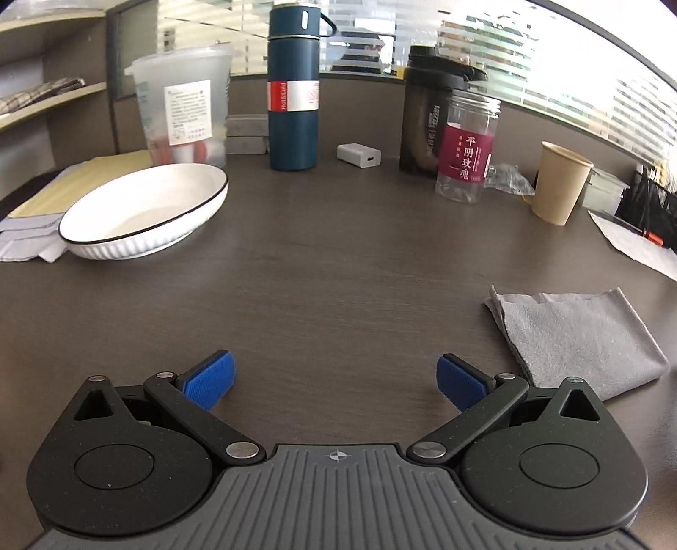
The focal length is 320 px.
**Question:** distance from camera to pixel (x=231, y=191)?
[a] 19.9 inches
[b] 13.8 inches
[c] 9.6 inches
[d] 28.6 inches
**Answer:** b

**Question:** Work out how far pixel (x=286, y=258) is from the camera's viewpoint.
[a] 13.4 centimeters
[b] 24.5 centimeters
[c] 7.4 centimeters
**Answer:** b

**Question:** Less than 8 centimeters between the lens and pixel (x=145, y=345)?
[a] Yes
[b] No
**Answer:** b

